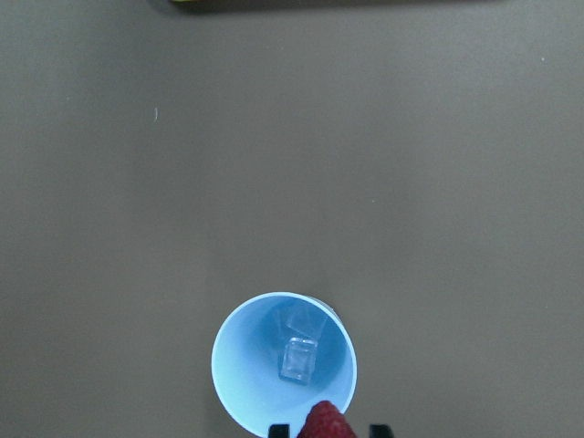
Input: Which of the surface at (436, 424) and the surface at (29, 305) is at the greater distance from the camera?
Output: surface at (29, 305)
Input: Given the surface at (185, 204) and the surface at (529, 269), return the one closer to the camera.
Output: surface at (529, 269)
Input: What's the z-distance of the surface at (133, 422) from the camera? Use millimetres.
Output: 319
